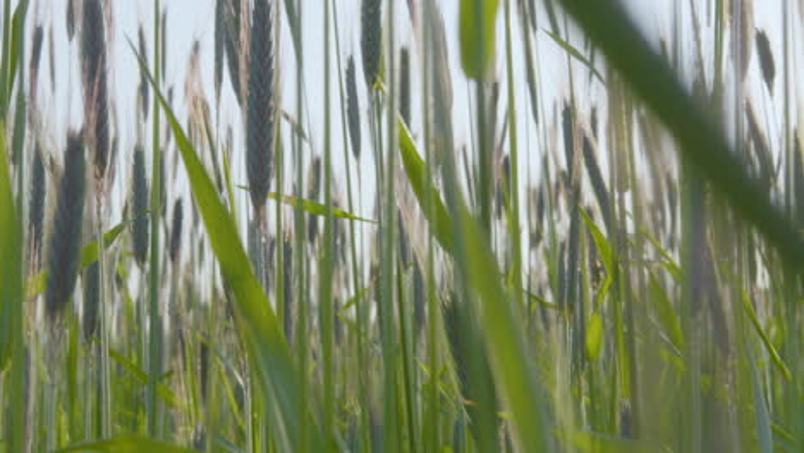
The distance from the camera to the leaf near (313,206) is 70 cm.
